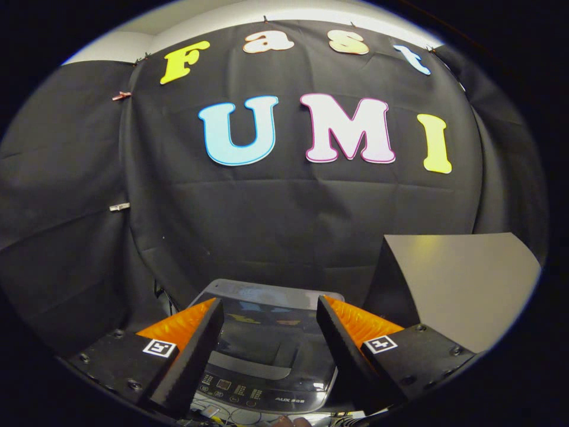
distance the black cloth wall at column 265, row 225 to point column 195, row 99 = 27 inches
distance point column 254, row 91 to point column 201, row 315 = 32 inches
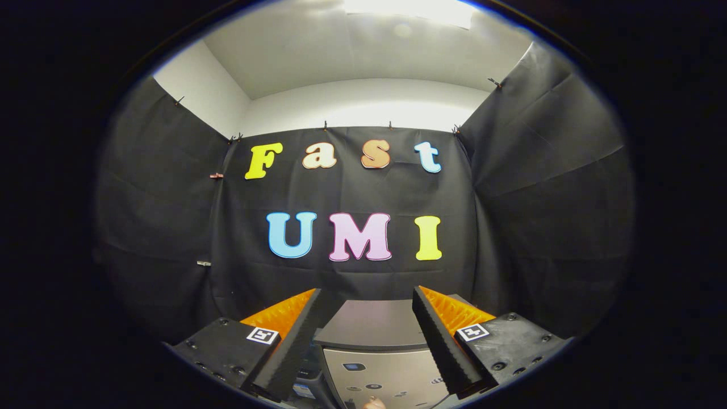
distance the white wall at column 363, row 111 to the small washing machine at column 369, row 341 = 73 inches
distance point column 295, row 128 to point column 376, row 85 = 48 inches
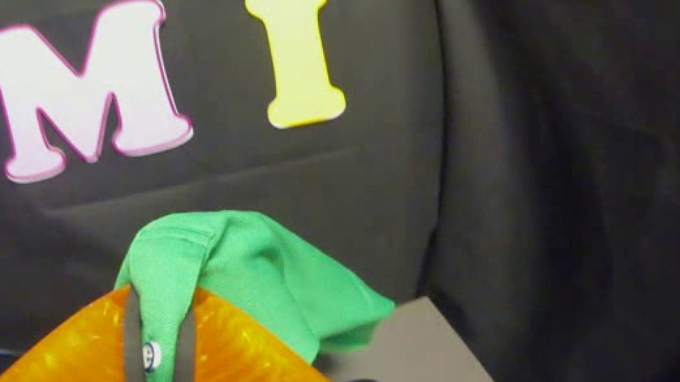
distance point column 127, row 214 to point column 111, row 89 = 10 inches
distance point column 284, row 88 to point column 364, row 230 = 15 inches
